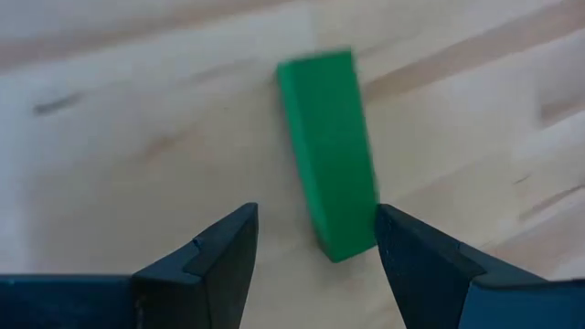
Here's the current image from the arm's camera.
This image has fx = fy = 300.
Tell me if the small green block at (330, 150) is beyond 0.2 m from the camera. no
Tell me which of point (20, 100) and point (419, 217) is more distant from the lens. point (419, 217)
Distance of point (382, 18) from camera < 0.19 m? yes
Kindly provide the distance between the small green block at (330, 150) and point (221, 132). Measure in m. 0.039 m
From where this photo was taken, how far away is point (387, 147)? Measure in m. 0.130 m
